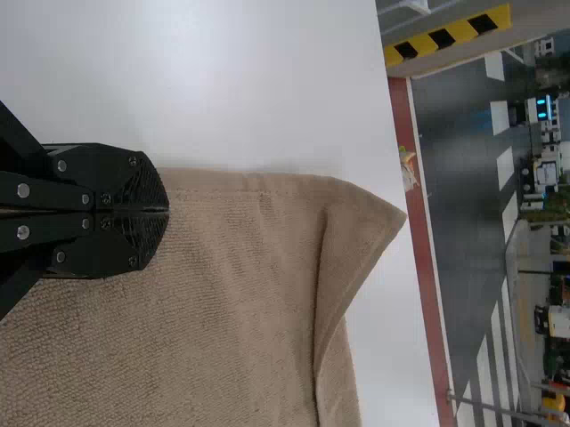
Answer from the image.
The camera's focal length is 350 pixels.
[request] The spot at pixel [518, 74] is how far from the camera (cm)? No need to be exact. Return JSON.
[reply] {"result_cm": 873}
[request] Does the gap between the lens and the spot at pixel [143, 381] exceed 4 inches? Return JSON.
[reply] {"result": true}
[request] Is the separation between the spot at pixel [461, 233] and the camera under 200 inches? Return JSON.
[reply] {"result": true}
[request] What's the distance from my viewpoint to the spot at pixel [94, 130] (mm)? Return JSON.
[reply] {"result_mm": 188}
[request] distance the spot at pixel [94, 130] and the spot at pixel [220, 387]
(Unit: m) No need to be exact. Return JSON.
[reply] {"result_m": 0.18}
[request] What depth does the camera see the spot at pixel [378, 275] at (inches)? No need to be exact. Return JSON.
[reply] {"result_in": 17}
